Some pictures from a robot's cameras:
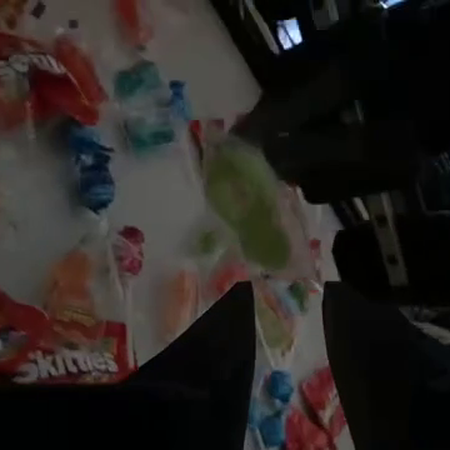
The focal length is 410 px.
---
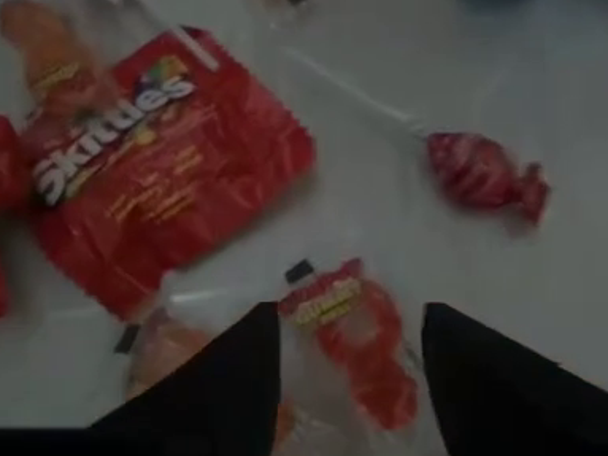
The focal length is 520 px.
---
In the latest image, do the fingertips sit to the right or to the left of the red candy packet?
Right.
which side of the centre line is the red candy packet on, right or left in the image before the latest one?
Left.
